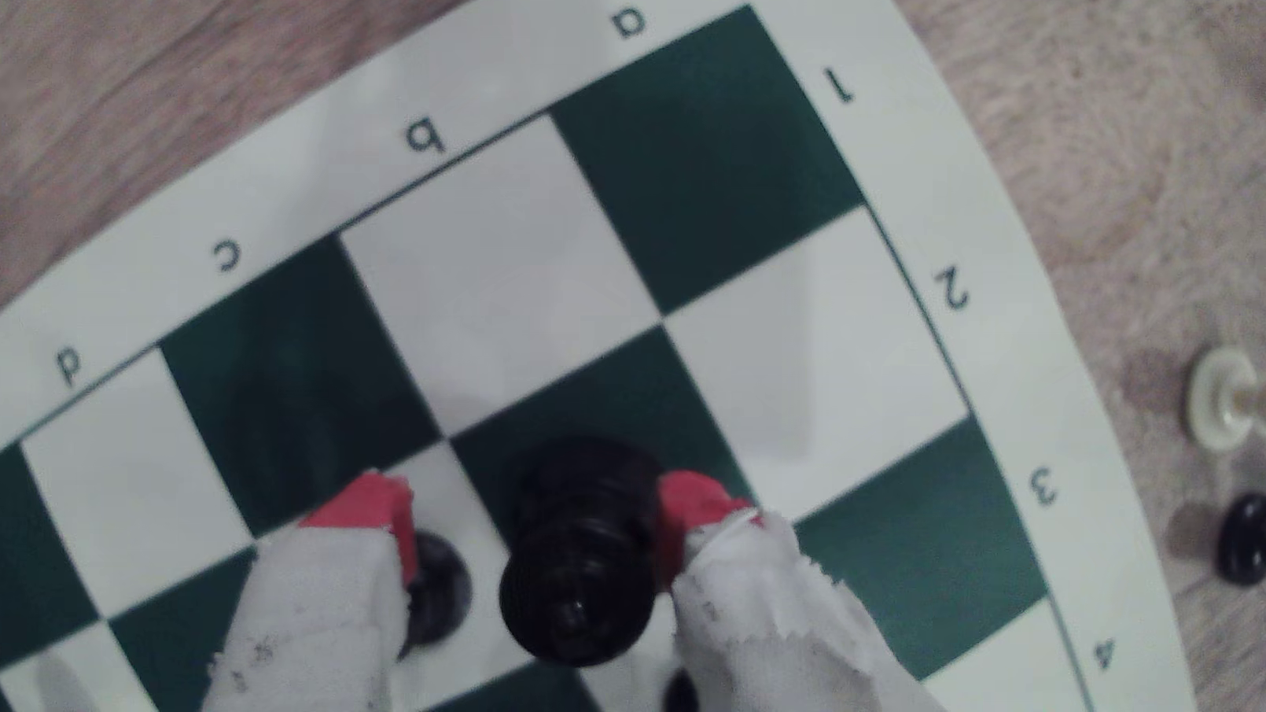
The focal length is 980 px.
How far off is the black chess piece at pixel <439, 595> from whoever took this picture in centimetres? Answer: Maybe 13.7 cm.
